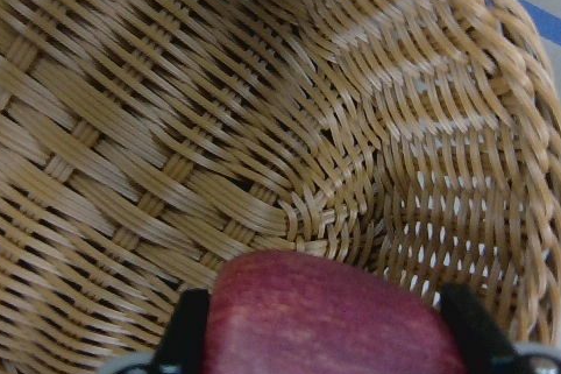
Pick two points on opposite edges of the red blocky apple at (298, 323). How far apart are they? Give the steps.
Actual size ≈ 6.1 cm
Edge pixels: (208, 323), (445, 323)
Apparent size = 445 - 208 = 237 px
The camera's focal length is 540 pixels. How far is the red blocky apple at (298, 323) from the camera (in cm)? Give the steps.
Depth = focal length × actual size / apparent size = 540 × 6.1 / 237 = 13.9 cm
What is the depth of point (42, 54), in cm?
19.1
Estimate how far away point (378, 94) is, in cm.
20.3
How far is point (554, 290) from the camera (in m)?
0.163
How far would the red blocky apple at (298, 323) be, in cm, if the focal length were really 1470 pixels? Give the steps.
Depth = focal length × actual size / apparent size = 1470 × 6.1 / 237 = 37.8 cm
